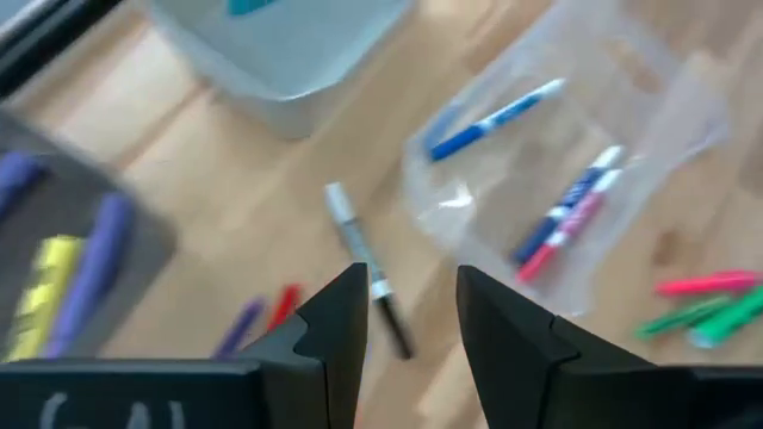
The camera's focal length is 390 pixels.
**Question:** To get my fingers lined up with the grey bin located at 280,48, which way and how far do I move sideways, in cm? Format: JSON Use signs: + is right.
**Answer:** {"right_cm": -9.4}

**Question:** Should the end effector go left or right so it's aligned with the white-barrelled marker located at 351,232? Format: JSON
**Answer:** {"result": "left"}

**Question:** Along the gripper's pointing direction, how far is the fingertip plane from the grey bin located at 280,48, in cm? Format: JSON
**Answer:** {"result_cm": 23.7}

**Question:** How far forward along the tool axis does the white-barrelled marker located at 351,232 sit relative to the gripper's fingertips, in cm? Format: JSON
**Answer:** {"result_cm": 16.1}

